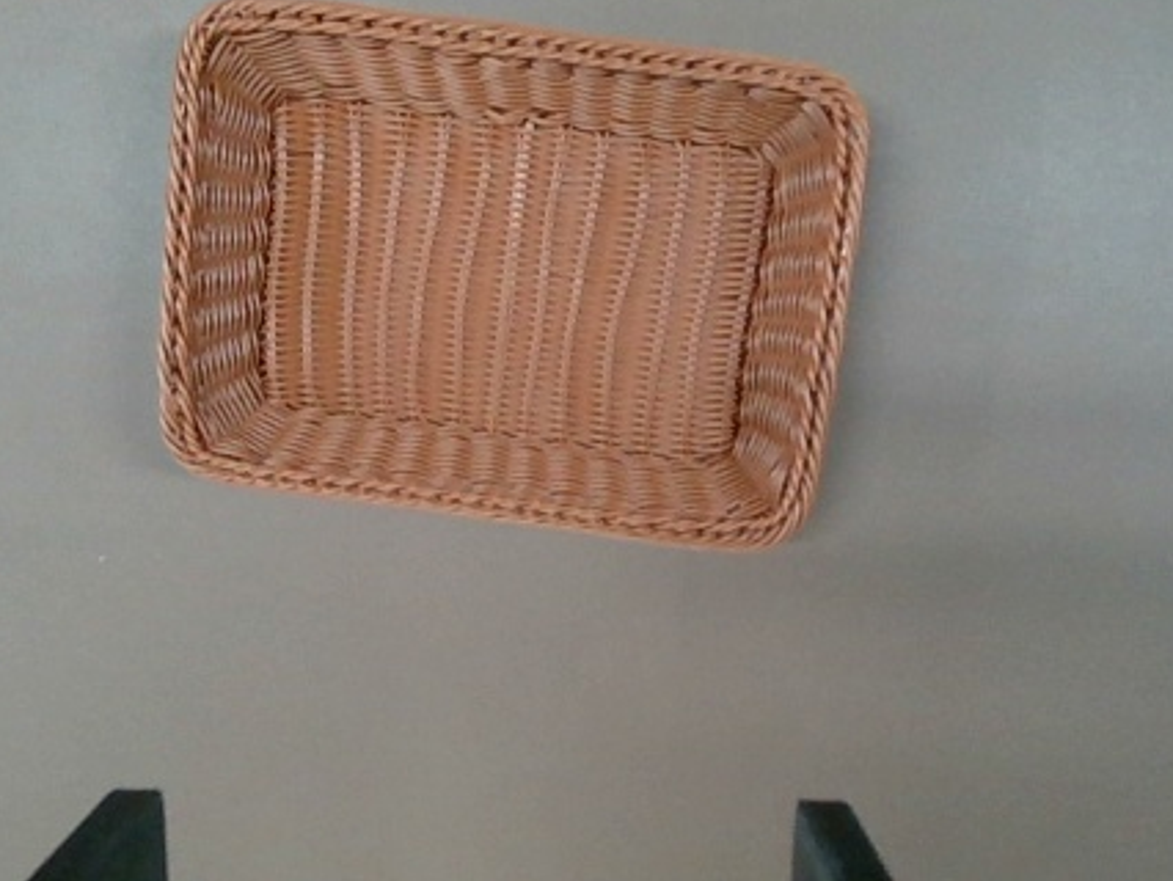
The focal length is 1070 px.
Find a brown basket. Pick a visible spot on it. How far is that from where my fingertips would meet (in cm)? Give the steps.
Where the fingertips would meet: pixel (481, 858), depth ≈ 16.4 cm
Brown basket: pixel (499, 271), depth ≈ 59.4 cm
Ahead = object depth - fingertip depth = 59.4 - 16.4 = 43.0 cm
Right of the fingertips ≈ -1.7 cm
Down from the fingertips ≈ -16.4 cm
Total distance = sqrt(ahead^2 + right^2 + down^2) = sqrt(43.0^2 + (-1.7)^2 + (-16.4)^2) = 46.1 cm
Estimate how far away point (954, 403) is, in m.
0.603
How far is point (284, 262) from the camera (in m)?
0.599
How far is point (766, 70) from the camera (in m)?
0.515
